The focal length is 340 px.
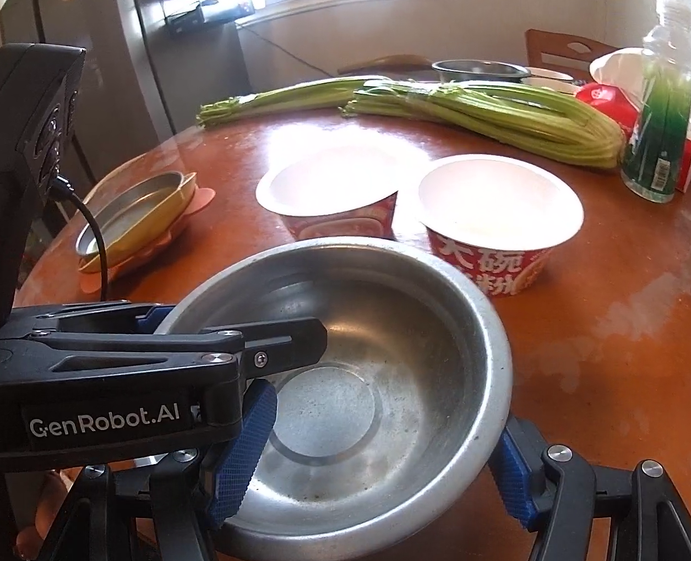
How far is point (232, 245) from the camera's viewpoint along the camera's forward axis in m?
0.285

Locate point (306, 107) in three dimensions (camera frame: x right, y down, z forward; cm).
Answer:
(-7.5, -31.5, 55.9)

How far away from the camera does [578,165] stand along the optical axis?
0.300 m

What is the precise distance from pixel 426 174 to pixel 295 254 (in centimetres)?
10.4

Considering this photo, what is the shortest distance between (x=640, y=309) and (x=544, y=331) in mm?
82

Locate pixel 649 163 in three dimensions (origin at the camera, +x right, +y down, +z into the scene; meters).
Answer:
(0.295, -0.123, 0.218)

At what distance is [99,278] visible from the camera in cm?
24.4

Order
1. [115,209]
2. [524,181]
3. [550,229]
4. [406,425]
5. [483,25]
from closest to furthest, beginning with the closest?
[406,425] → [550,229] → [524,181] → [115,209] → [483,25]

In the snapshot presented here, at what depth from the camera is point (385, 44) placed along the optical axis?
1.128 metres

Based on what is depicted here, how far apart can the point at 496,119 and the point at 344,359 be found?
0.326 metres

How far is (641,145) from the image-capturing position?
221mm

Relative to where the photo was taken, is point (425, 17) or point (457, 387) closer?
point (457, 387)

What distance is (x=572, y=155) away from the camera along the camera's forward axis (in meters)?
0.287

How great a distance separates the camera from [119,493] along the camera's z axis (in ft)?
0.200

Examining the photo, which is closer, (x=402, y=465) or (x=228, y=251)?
(x=402, y=465)

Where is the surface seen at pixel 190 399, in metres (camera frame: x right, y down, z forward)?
(-0.034, 0.025, 0.065)

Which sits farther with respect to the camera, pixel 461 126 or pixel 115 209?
pixel 461 126

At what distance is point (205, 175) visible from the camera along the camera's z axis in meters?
0.425

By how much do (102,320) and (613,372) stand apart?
0.258 metres

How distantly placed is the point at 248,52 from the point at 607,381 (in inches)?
64.54

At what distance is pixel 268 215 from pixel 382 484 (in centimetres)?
25.5

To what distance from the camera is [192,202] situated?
301 millimetres

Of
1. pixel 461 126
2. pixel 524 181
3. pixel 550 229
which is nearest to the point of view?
pixel 550 229
